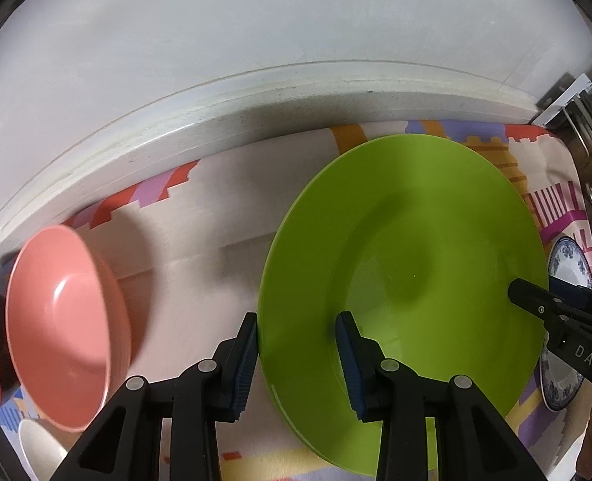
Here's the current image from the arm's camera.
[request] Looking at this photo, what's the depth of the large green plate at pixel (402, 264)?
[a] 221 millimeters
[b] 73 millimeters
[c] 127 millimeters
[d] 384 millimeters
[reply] c
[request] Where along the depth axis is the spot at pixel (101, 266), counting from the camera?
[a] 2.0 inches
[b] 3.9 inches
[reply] b
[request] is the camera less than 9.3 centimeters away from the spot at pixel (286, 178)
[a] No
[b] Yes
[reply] a
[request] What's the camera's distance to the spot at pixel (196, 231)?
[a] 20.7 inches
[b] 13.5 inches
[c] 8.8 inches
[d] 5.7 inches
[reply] d
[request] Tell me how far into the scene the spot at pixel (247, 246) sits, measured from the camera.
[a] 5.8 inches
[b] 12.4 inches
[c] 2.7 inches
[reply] a
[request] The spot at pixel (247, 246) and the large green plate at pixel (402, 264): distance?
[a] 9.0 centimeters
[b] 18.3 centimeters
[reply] a
